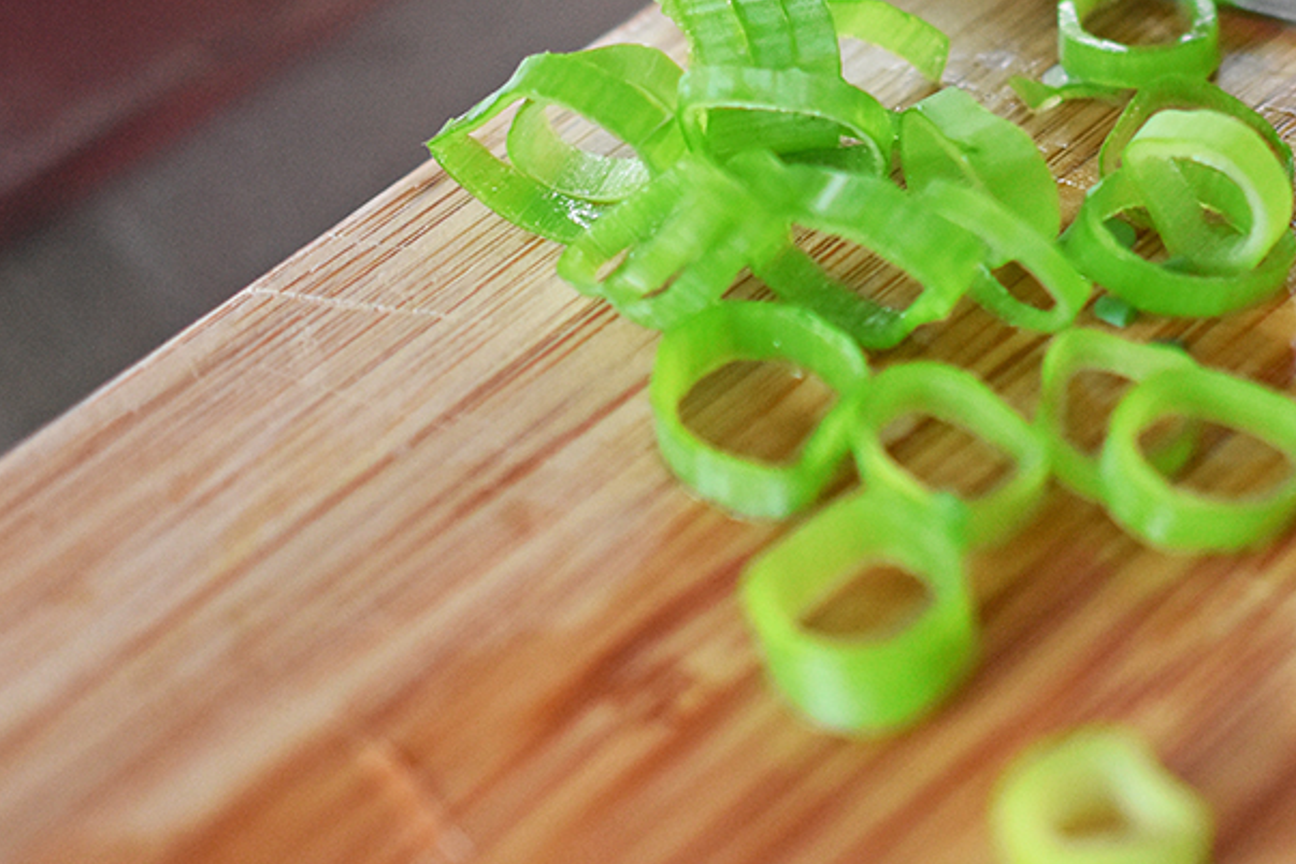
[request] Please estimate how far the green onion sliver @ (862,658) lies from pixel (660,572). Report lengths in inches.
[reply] roughly 0.6 inches
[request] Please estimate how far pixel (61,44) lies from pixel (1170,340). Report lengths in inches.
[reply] roughly 3.4 inches
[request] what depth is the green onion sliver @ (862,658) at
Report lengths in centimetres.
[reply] 19.7 centimetres, roughly.
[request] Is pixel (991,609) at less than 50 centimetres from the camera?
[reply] Yes
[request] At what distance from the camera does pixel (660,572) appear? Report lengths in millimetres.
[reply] The depth is 208 millimetres.
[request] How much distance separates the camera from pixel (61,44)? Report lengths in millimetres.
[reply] 260 millimetres or so.
